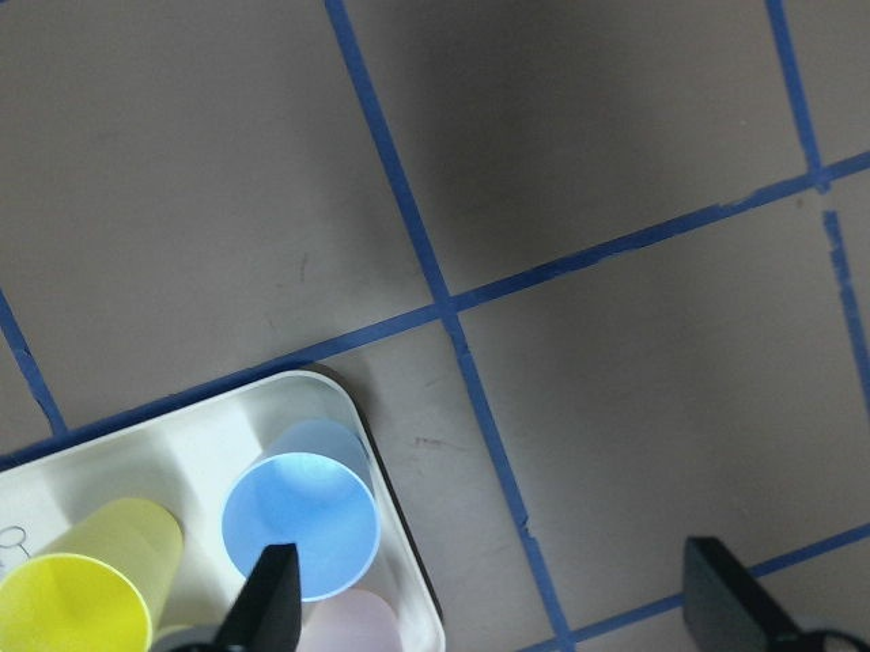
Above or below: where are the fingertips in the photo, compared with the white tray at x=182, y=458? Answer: below
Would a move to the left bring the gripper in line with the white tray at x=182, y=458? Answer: yes
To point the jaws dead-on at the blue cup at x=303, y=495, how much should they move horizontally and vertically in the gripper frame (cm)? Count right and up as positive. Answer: -10, -7
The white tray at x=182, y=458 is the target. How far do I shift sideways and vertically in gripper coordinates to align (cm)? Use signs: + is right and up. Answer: -17, -5
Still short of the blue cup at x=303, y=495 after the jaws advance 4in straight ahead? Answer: yes
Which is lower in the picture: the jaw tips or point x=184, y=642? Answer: point x=184, y=642
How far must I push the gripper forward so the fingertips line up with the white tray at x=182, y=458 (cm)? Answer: 21
